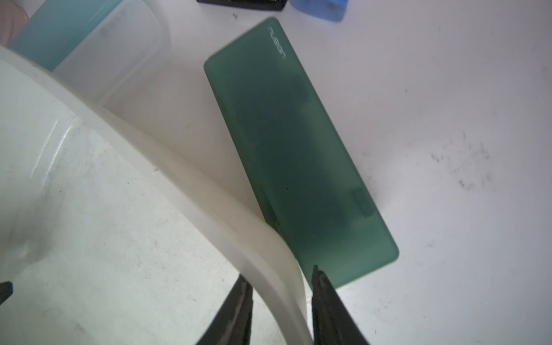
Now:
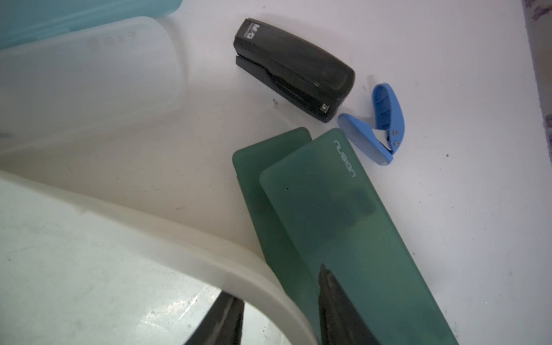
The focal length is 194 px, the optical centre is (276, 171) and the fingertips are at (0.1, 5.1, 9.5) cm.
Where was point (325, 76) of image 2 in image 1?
out of view
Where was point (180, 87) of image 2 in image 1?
[161, 38]
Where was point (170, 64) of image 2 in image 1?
[151, 24]
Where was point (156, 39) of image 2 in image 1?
[138, 8]
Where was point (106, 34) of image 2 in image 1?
[109, 21]
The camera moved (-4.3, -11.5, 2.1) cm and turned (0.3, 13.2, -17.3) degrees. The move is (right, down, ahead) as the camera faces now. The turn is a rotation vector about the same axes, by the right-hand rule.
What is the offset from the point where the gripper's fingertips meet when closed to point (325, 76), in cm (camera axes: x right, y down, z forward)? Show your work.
Match in image 1: out of view, so can't triangulate
Estimated depth ~ 15.6 cm
Right of the camera ~ 4.0 cm
Down from the camera ~ -7.1 cm
Offset = (right, down, depth) - fingertips = (4.0, -7.1, 15.6) - (0.1, 5.1, 9.5) = (3.9, -12.2, 6.1) cm
Between the fingers? no
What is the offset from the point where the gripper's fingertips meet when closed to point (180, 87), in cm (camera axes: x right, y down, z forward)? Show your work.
Match in image 1: (161, 38)
Lens distortion: small
Corrected for the turn = (161, 38) rotated by (-0.3, -13.2, 17.3) degrees = (148, -21)
Disparity in y = -21 - 87 = -108 px
Pixels from centre = -21 - 171 = -192 px
Depth = (focal length * move down - pixels from centre * move ahead) / disparity = (194 * (-11.5) - (-192) * 2.1) / (-108) = (-2231 - (-403.2)) / (-108) = -1827.8 / (-108) = 16.9 cm
Right of the camera ~ -8.4 cm
Down from the camera ~ -6.9 cm
Offset = (right, down, depth) - fingertips = (-8.4, -6.9, 16.9) - (0.1, 5.1, 9.5) = (-8.5, -12.0, 7.4) cm
Between the fingers? no
